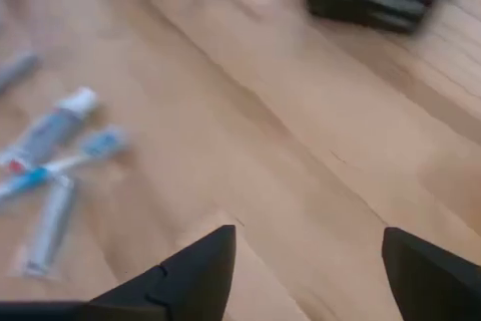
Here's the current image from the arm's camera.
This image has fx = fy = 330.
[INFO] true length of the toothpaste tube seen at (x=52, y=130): 100mm
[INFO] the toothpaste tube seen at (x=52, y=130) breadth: 29mm
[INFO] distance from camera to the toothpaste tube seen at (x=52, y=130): 297mm
